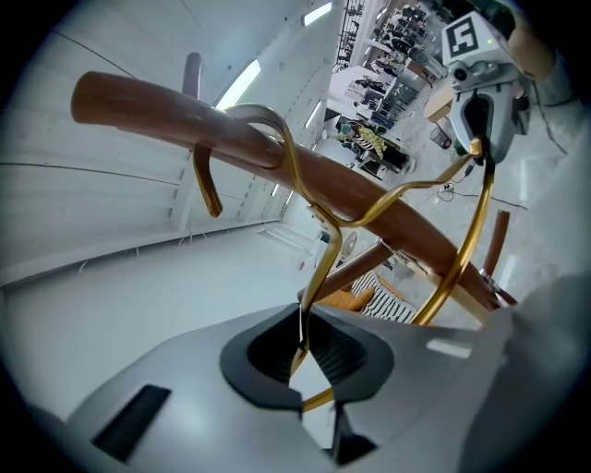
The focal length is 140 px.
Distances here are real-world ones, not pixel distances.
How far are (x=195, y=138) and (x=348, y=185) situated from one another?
13.5 cm

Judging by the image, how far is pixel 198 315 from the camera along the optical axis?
2.709ft

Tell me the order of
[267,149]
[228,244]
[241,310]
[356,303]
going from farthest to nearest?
1. [228,244]
2. [356,303]
3. [241,310]
4. [267,149]

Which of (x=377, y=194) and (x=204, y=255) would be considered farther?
(x=204, y=255)

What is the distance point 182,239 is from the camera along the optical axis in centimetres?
150.5

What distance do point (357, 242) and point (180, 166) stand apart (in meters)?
2.720

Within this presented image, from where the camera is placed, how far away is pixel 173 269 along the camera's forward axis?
1064mm

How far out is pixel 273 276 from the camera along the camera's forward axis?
74.02 inches

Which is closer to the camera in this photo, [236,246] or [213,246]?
[213,246]

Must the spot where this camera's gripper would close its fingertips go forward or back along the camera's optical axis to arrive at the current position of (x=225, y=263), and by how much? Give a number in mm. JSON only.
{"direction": "forward", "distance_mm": 1510}

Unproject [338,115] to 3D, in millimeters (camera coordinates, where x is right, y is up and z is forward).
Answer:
(1815, 5290, 4921)

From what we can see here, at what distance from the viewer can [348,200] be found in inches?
3.85

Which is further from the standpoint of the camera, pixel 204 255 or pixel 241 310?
pixel 204 255

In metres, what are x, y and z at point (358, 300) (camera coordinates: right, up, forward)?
(0.686, -0.733, 1.402)

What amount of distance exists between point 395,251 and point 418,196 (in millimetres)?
2320

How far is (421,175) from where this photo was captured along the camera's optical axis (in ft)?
5.444

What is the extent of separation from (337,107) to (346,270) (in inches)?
256.61

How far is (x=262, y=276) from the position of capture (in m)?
1.767

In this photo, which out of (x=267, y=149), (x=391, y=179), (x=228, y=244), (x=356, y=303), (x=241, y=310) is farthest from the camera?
(x=391, y=179)

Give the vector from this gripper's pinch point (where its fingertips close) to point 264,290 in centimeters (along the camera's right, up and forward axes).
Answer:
(-38.4, -58.2, 140.3)

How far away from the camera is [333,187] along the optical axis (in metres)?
0.096

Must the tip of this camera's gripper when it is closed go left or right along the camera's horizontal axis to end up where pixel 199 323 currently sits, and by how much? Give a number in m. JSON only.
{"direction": "left", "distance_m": 0.706}

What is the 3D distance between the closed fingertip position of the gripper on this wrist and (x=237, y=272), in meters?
1.681

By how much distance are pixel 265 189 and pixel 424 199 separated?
3620 millimetres

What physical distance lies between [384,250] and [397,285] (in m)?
1.838

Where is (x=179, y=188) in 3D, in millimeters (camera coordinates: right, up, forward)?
(-1373, 542, 1297)

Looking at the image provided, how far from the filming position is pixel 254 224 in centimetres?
400.9
